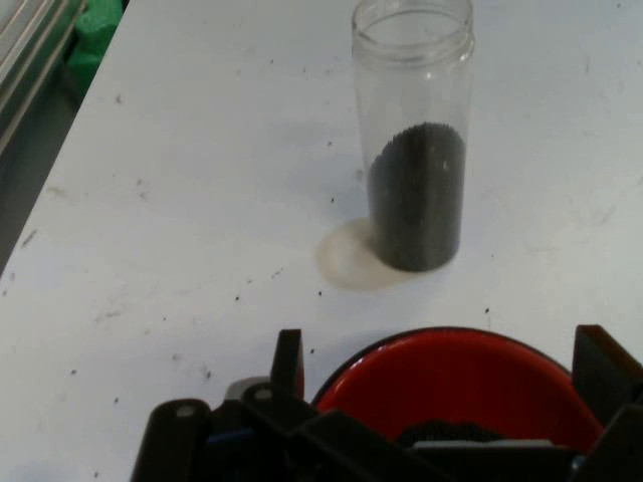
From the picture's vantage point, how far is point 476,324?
40.0cm

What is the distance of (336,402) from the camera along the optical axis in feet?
1.047

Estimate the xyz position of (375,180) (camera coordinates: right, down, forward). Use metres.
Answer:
(0.034, -0.038, 0.381)

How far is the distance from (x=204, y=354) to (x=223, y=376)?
0.075 ft

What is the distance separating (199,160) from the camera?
0.550 meters

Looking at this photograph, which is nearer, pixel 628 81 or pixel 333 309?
pixel 333 309

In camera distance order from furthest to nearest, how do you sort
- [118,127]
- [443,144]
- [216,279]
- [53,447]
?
[118,127] > [216,279] > [53,447] > [443,144]

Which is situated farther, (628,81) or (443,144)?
(628,81)

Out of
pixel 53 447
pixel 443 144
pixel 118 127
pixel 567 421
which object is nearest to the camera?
pixel 567 421

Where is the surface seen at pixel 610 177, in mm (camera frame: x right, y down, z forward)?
(219, -49, 465)

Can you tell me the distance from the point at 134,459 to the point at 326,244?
0.649 ft

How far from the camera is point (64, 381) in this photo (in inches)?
16.38

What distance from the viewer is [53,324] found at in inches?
17.66

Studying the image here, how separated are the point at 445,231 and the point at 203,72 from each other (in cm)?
35.5

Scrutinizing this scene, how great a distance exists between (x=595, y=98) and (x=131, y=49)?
48.7cm

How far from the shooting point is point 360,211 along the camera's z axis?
18.94 inches

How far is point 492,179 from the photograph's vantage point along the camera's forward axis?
1.584 ft

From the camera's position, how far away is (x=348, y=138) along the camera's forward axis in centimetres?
54.1

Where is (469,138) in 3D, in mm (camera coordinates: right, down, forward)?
(126, -88, 518)

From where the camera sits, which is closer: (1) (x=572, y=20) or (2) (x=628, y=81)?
(2) (x=628, y=81)

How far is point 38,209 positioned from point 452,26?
386mm

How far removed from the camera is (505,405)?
1.091ft

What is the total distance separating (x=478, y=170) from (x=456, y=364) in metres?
0.208
